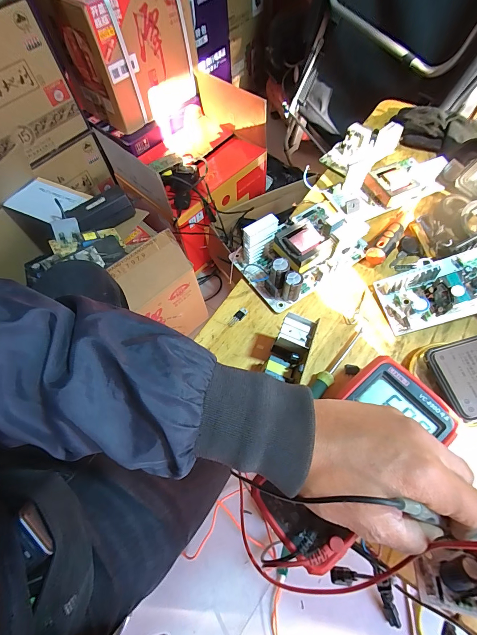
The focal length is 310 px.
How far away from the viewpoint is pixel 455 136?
48.1 centimetres

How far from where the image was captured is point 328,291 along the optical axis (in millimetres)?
389

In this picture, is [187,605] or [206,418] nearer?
[206,418]

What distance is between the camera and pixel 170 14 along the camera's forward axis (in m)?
0.80

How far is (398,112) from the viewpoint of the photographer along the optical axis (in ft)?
1.75

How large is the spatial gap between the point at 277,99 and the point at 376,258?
4.870 feet

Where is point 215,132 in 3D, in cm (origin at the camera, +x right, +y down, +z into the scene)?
(-7.3, -60.5, 99.9)

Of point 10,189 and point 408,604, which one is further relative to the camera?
point 10,189

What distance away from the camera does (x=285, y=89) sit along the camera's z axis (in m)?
1.35

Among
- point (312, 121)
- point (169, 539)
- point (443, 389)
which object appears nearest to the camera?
point (443, 389)

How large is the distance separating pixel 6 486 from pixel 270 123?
1665mm

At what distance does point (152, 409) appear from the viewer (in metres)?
0.18

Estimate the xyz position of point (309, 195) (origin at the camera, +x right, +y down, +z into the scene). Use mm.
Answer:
(109, -188, 470)

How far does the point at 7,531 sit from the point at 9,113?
3.135 ft

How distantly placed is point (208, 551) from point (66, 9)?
4.199 feet

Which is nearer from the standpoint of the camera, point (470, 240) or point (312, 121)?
point (470, 240)

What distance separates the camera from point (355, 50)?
2.702 feet

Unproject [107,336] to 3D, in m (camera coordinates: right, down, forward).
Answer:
(-0.083, 0.012, 0.194)

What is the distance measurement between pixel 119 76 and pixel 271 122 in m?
0.90

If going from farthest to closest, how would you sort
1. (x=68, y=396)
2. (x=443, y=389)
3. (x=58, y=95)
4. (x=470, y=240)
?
(x=58, y=95) > (x=470, y=240) > (x=443, y=389) > (x=68, y=396)

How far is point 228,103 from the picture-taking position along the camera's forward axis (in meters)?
0.91

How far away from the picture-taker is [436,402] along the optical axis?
0.27m

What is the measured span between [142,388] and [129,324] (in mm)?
54
